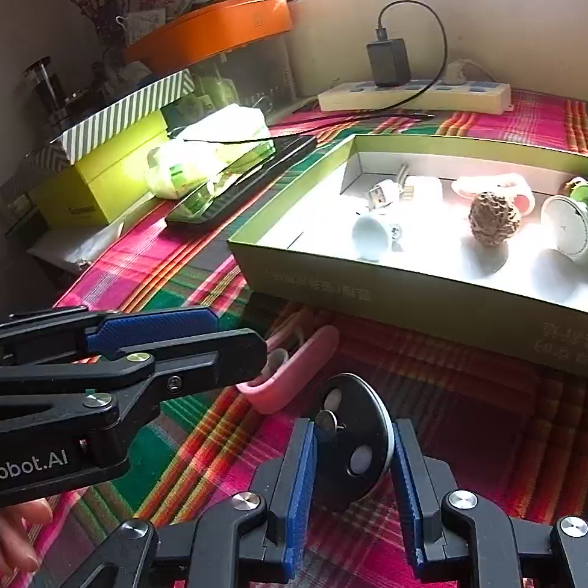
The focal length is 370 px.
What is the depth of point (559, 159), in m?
0.189
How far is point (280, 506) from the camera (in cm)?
7.8
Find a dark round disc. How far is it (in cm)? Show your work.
Pixel: (352, 444)
Edges: (354, 375), (354, 502)
Size in pixels = 502 - 375 = 127 px
Physical size ~ 4.1 cm
Depth = focal length * physical size / size in pixels = 370 * 4.1 / 127 = 11.9 cm
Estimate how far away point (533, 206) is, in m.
0.194
